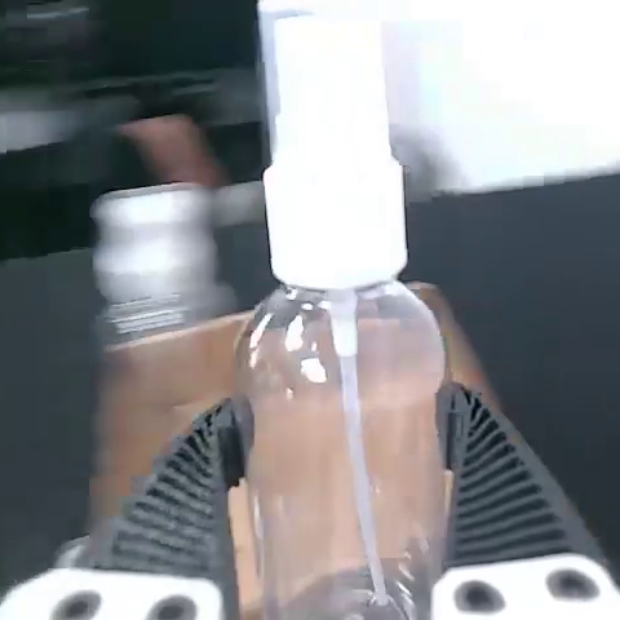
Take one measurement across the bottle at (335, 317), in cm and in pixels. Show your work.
Actual size ≈ 3.6 cm
Edges: (253, 317), (434, 317)
Size in pixels = 434 - 253 = 181 px
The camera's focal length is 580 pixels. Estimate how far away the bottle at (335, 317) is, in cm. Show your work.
Distance from the camera = focal length · actual size / size in pixels = 580 · 3.6 / 181 = 11.5 cm
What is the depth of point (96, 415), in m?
0.309
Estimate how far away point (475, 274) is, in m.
0.390
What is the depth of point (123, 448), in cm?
29.5
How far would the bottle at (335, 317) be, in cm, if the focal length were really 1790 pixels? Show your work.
Distance from the camera = focal length · actual size / size in pixels = 1790 · 3.6 / 181 = 35.6 cm
